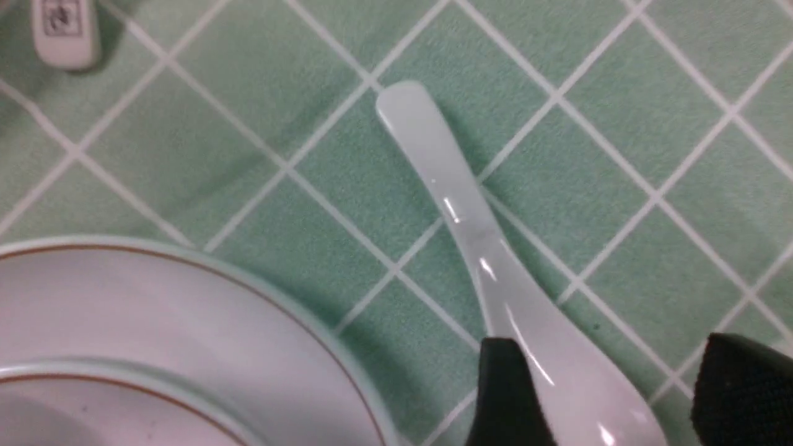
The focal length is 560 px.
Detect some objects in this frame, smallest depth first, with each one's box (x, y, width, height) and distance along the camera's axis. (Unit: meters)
white bowl: [0, 357, 267, 89]; 0.158 m
white plate: [0, 237, 398, 209]; 0.160 m
white plastic object: [31, 0, 70, 71]; 0.163 m
white ceramic spoon: [377, 81, 290, 365]; 0.186 m

